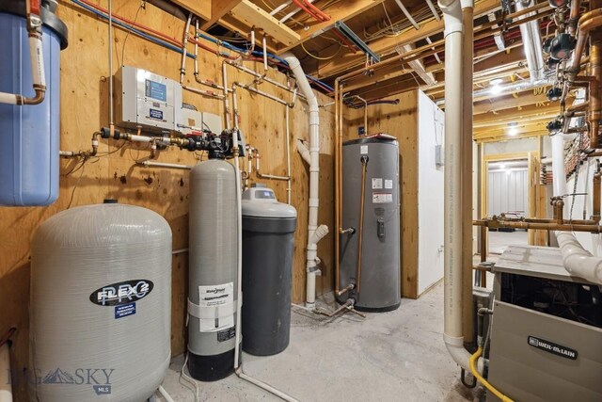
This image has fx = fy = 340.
What distance is there between the white pvc pipe at pixel <312, 178> and the copper pipe at pixel <337, 191>, in cm? Digits only.
=> 30
How far apart, point to point, are the white electrical box at pixel <147, 101> and pixel <200, 54>, in cm? Digits only.
=> 66
How far is the copper pipe at pixel <337, 191> from where the picture was taken, in cm? Digits only.
=> 324
If I'm looking through this camera, how far away is the white electrical box at pixel <147, 101>, in cm? Digits only.
=> 199
